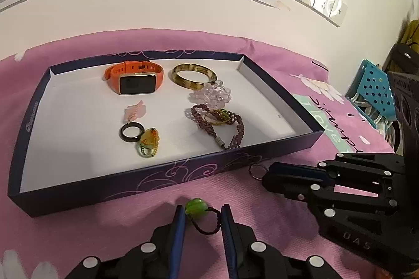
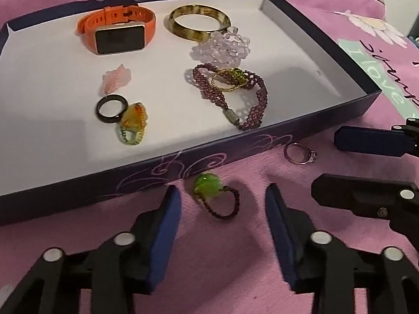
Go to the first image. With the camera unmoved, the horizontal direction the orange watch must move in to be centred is right.
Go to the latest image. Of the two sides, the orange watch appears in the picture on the left.
